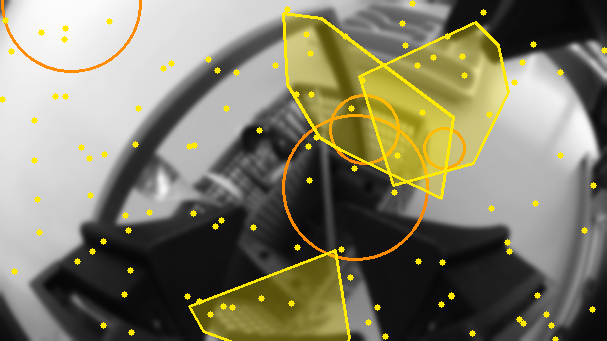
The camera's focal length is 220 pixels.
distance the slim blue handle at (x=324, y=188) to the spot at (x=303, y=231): 65 mm
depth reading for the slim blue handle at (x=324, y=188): 167 mm
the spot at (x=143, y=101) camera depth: 484 mm
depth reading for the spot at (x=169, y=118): 78 mm
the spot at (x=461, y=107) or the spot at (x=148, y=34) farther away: the spot at (x=148, y=34)
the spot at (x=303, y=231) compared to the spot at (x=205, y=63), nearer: the spot at (x=205, y=63)
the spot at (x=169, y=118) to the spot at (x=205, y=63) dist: 31 mm
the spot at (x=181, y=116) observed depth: 82 mm
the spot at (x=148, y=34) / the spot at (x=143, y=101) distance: 191 mm
